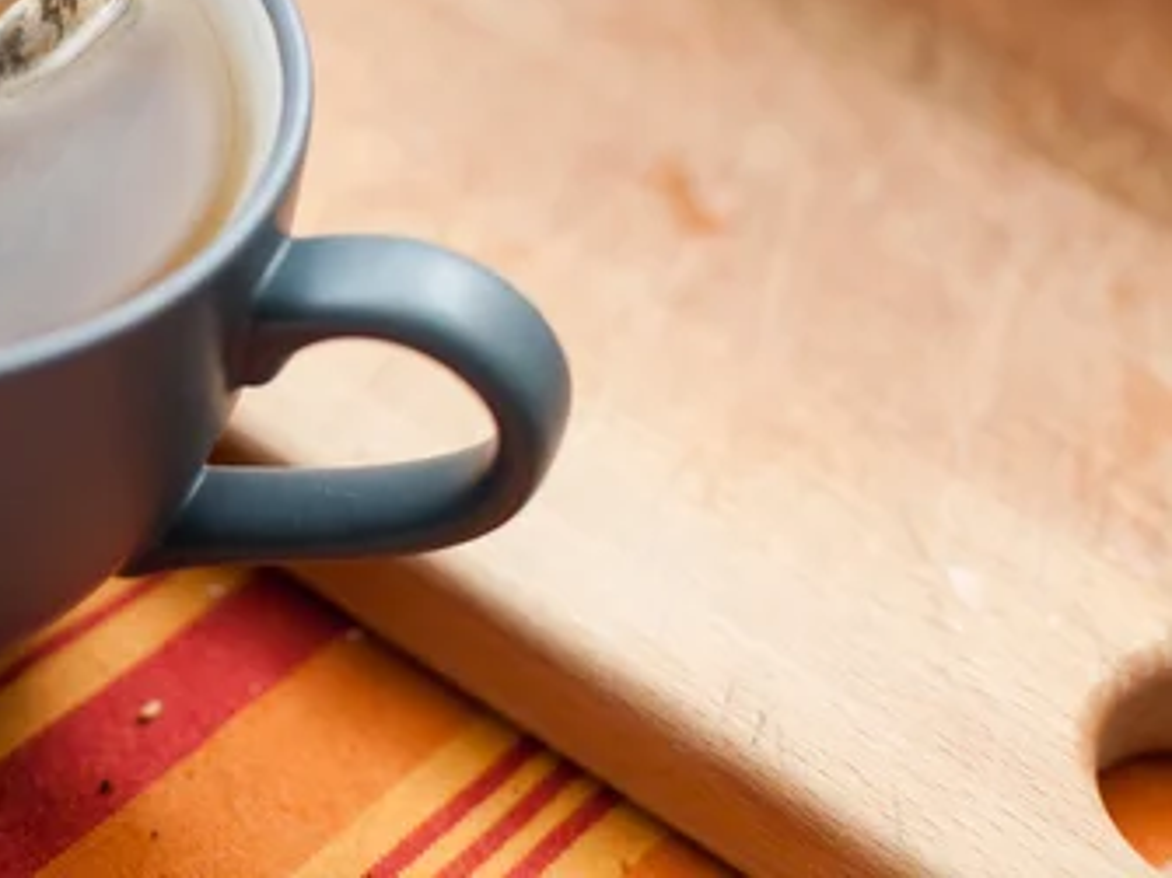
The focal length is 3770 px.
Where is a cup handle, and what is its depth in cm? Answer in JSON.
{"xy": [397, 491], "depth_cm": 39.5}
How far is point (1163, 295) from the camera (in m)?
0.484
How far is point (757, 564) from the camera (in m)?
0.438
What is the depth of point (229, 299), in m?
0.377
